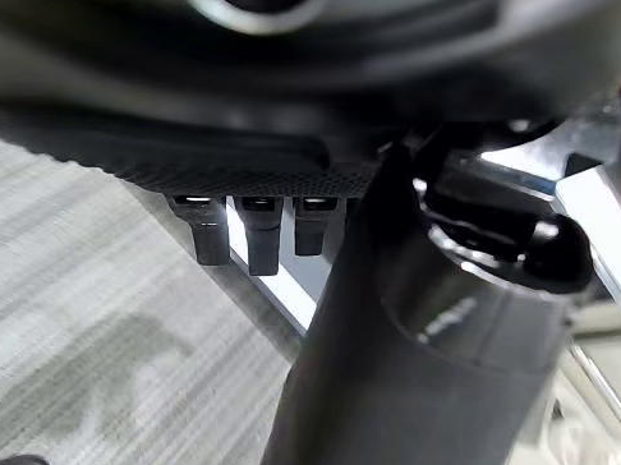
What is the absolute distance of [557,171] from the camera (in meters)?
0.064

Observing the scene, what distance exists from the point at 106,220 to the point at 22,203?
0.119 meters

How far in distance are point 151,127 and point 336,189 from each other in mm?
41

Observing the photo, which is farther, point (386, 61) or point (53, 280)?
point (53, 280)

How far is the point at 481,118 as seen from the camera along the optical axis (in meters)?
0.062

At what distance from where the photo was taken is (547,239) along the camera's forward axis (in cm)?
6.7

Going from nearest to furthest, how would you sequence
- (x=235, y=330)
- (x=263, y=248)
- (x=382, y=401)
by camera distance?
(x=382, y=401), (x=263, y=248), (x=235, y=330)

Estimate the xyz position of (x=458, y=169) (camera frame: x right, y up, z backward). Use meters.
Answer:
(0.025, 0.011, -0.066)

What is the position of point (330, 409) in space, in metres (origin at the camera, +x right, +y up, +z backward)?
(0.005, -0.040, -0.087)

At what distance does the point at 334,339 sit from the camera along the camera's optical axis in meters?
0.086

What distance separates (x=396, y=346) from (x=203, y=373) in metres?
0.683

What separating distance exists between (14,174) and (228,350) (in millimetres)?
452

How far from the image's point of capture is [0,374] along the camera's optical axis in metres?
0.554

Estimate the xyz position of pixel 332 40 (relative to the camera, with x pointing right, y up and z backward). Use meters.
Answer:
(0.003, 0.025, -0.052)

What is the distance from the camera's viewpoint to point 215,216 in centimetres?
13.4

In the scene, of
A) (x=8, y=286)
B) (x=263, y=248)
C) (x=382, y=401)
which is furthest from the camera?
(x=8, y=286)

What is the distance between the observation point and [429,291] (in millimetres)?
67

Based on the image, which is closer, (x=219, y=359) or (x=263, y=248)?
(x=263, y=248)

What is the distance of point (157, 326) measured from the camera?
2.191 feet

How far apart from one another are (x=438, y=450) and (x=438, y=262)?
1.59 inches

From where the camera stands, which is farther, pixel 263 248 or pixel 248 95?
pixel 263 248

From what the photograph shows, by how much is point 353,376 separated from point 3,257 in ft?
2.276

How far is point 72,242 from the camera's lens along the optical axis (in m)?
0.641
